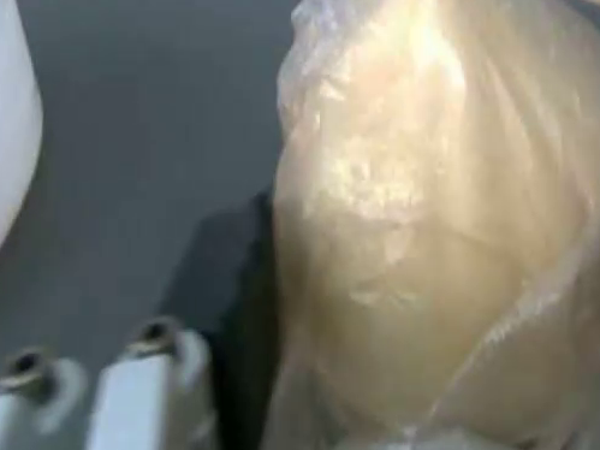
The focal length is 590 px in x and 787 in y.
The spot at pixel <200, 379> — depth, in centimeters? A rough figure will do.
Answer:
8 cm
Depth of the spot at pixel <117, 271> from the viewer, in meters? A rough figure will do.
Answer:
0.17 m
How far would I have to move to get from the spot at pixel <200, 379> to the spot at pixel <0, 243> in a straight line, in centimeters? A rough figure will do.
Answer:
13 cm
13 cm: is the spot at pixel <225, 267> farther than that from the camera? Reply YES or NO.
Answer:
NO
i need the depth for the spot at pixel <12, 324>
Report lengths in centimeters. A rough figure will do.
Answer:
17 cm
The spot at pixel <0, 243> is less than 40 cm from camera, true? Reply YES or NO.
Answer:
YES
